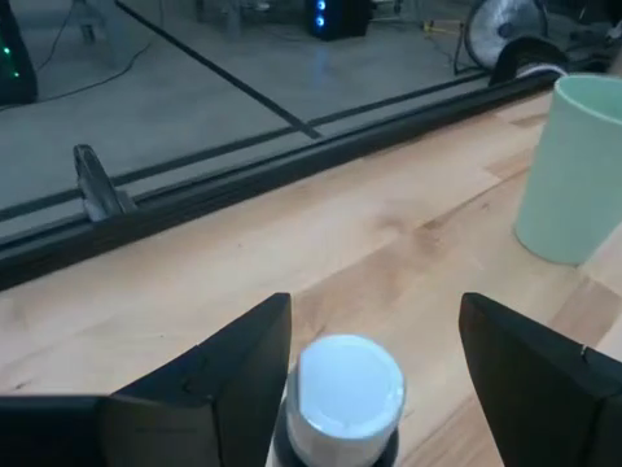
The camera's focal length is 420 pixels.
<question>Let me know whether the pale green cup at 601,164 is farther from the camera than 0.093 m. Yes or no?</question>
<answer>yes</answer>
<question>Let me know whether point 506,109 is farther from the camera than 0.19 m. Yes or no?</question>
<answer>yes</answer>
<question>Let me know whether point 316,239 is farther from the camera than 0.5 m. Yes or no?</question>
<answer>no</answer>
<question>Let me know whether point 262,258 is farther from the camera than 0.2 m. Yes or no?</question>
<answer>yes</answer>
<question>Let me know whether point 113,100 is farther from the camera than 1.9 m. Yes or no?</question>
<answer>yes</answer>
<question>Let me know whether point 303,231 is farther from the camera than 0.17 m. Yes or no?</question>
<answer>yes</answer>
